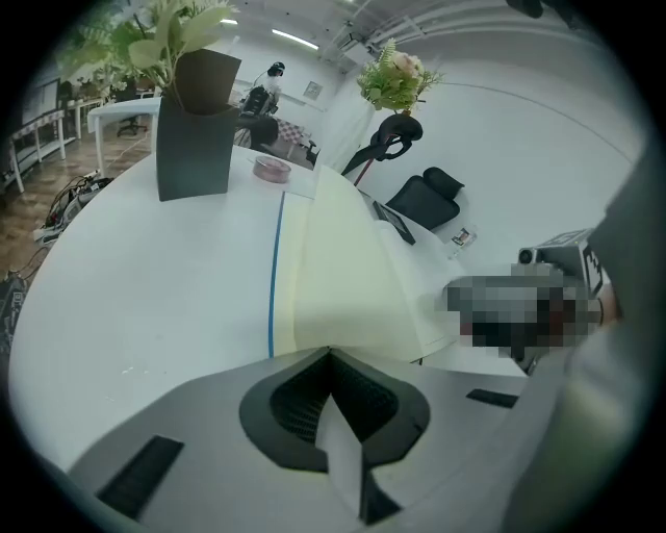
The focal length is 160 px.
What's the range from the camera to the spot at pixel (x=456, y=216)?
82.8 cm
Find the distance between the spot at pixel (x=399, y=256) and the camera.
26.6 cm
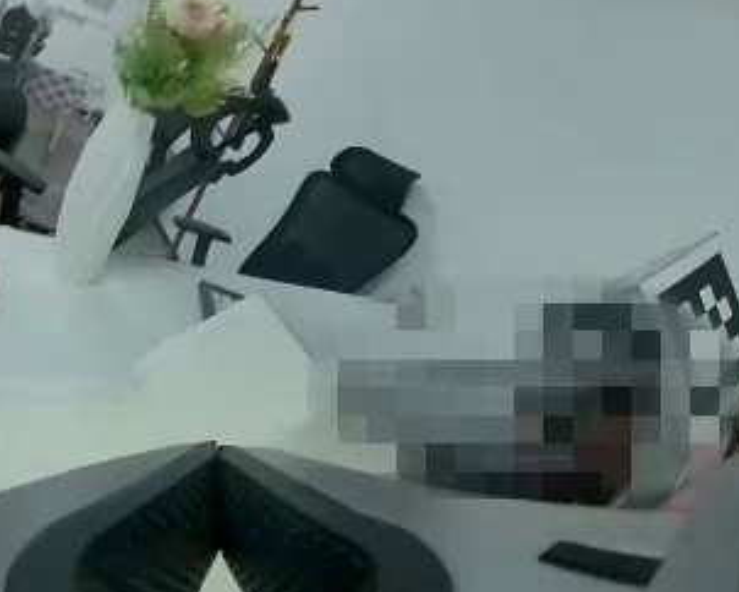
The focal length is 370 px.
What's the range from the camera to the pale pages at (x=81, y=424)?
21.2 cm
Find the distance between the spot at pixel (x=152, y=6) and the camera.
21.5 cm
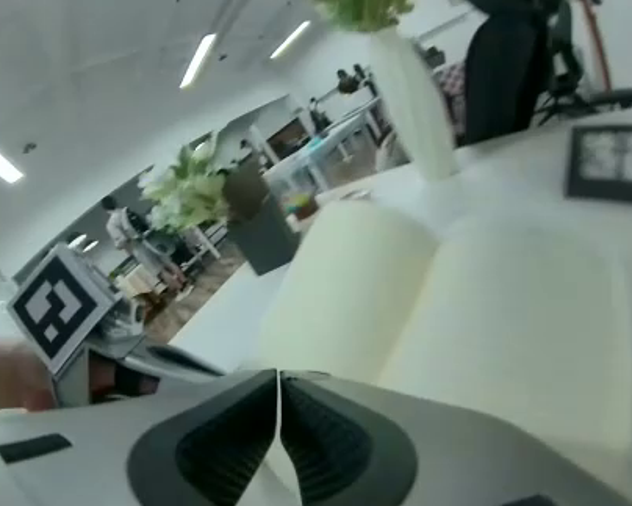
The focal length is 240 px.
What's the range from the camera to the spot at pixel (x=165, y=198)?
31.2 cm
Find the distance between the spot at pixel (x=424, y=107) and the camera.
25.4 cm
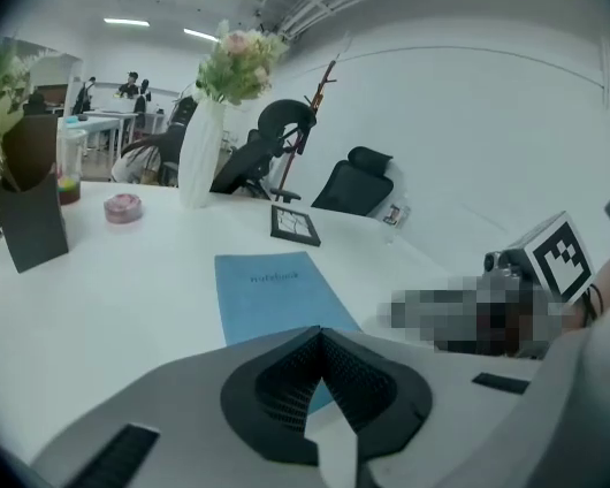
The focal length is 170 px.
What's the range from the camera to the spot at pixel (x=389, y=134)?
99.9 cm
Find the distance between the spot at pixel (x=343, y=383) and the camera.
7.3 cm
